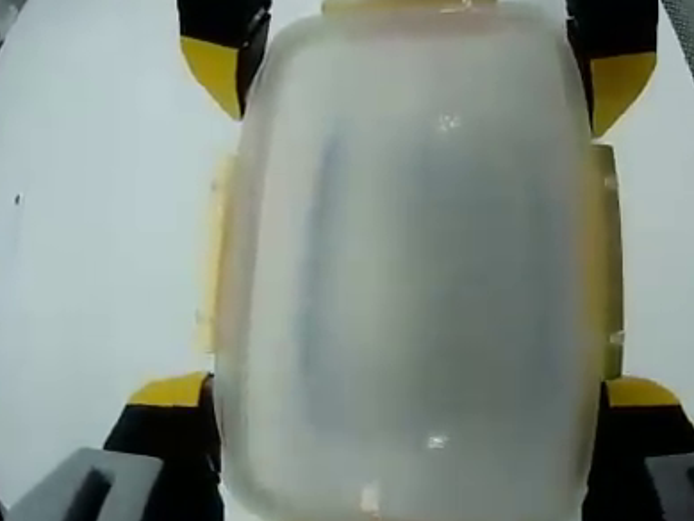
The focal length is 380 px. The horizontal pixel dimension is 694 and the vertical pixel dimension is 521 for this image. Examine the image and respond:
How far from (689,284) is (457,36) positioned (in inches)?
6.22

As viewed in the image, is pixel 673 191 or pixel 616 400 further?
pixel 673 191

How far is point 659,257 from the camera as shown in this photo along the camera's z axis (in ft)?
0.414

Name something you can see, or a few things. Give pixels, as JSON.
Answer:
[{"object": "white table", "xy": [74, 236]}, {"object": "clear plastic food container", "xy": [413, 281]}]

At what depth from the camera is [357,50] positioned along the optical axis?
0.485ft

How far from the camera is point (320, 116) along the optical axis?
0.151 m

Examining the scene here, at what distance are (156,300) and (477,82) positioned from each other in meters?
0.207

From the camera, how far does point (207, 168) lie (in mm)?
205

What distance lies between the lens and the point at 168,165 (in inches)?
8.52

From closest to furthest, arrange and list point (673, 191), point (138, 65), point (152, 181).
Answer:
point (673, 191) → point (152, 181) → point (138, 65)

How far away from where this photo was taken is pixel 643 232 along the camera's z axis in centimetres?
13.0

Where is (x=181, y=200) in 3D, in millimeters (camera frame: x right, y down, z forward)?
(-100, -31, 208)

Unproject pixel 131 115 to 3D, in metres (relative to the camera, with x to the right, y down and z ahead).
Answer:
(-0.171, -0.100, 0.240)

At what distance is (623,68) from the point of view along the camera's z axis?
0.075 m

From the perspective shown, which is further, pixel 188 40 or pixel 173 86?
pixel 173 86

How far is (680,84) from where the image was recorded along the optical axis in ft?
0.415

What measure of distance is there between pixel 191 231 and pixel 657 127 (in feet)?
0.835

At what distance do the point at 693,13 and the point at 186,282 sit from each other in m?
0.370
